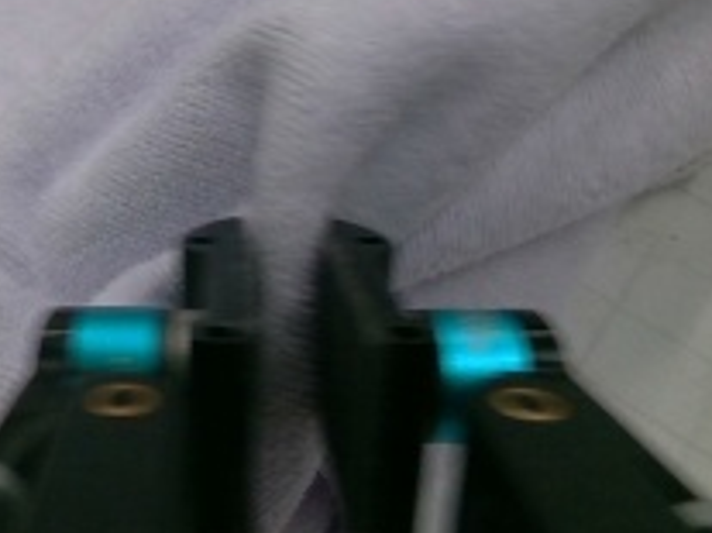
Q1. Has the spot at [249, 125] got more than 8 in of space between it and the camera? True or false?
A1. false

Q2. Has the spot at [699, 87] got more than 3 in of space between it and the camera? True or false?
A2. true

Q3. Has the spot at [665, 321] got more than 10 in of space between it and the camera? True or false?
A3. false

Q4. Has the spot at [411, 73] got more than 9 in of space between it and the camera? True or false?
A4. false

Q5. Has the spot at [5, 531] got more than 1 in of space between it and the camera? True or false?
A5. true

